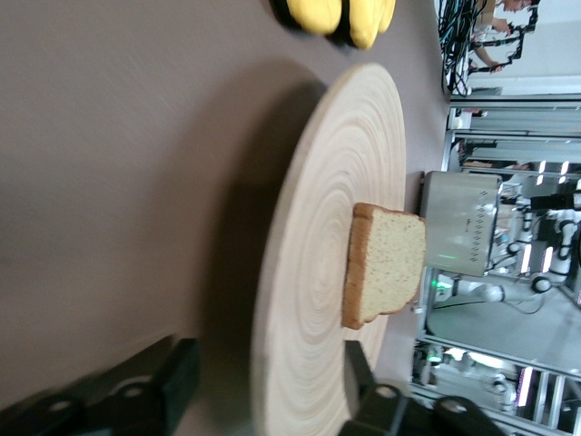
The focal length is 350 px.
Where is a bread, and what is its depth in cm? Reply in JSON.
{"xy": [388, 238], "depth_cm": 32.8}
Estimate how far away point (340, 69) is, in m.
0.284
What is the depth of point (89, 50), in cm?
10.1
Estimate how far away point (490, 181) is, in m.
0.791
